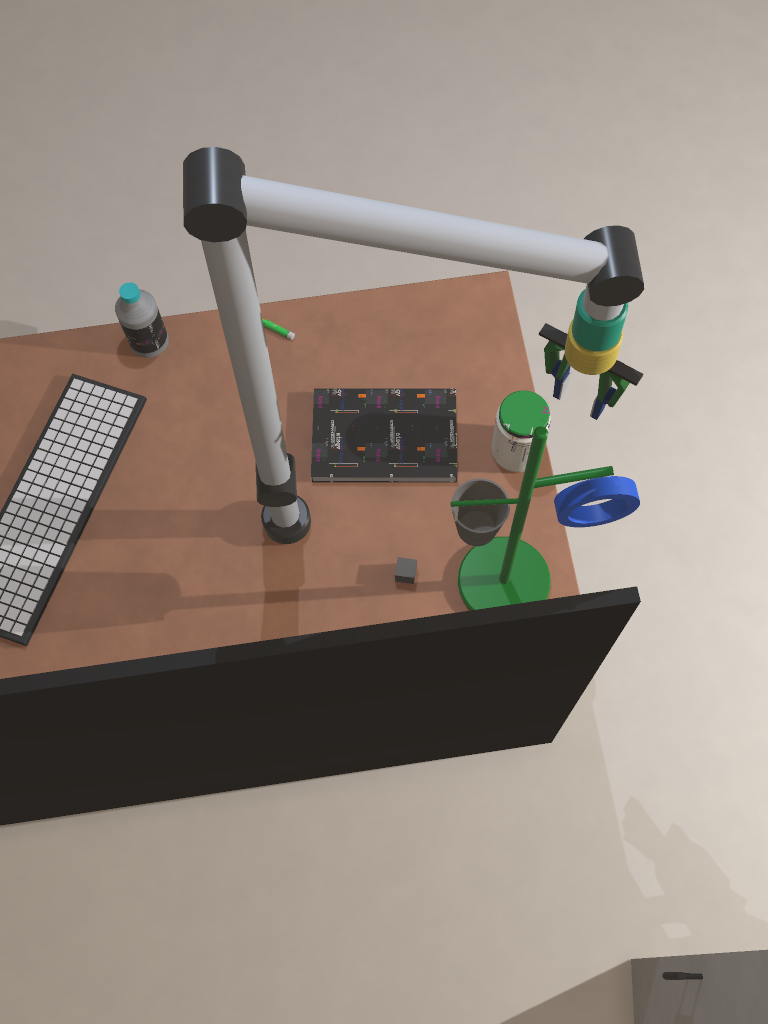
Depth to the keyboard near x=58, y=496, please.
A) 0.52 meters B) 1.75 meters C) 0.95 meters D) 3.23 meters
B
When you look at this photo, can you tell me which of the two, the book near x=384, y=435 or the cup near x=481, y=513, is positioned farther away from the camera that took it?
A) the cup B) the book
B
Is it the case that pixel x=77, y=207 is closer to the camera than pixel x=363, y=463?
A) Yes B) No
B
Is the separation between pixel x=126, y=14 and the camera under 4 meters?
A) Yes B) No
A
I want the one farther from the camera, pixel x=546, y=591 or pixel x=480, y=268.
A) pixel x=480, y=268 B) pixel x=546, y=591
A
